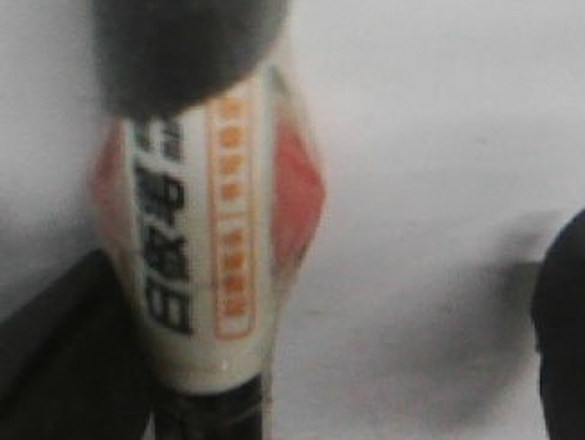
Q1. Is the spot at [114, 354] or the spot at [468, 247] the nearer one?
A1. the spot at [114, 354]

Q2. Find which of the spot at [521, 287] and the spot at [222, 127] lies farther from the camera.
A2. the spot at [521, 287]

Q3. Please determine whether the spot at [155, 375] is closer to the camera than the spot at [166, 116].
A3. nope

Q4. Distance, the spot at [521, 287] to the spot at [346, 76] (mm)?
A4. 43 millimeters

Q5. How far back from the lens is the spot at [346, 76] (mm)?
A5. 113 millimeters

